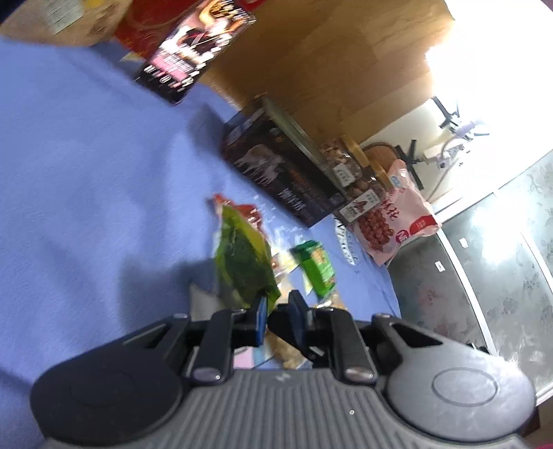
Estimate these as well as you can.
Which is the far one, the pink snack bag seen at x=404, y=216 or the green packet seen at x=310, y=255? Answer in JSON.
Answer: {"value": "pink snack bag"}
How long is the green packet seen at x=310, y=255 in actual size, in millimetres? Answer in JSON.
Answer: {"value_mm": 77}
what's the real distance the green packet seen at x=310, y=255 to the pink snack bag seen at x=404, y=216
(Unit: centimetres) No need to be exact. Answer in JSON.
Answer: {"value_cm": 44}
